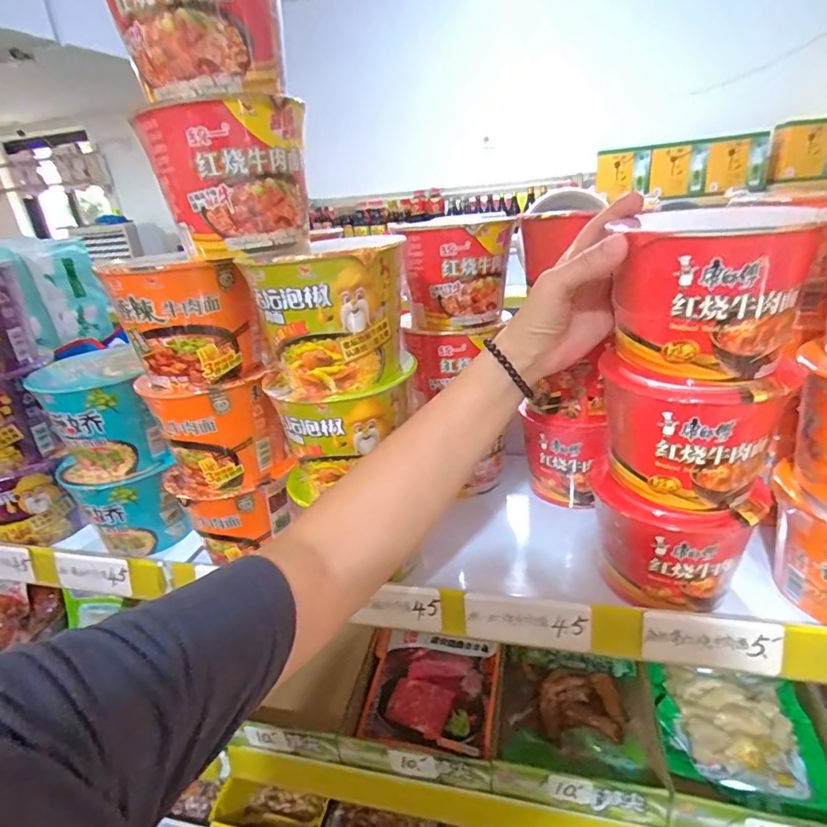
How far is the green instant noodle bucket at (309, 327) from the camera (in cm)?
40.5
